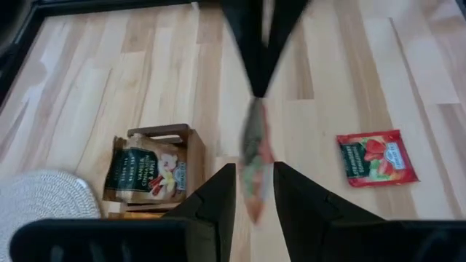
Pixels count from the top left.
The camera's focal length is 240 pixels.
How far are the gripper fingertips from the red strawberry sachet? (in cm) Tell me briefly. 22 cm in a straight line.
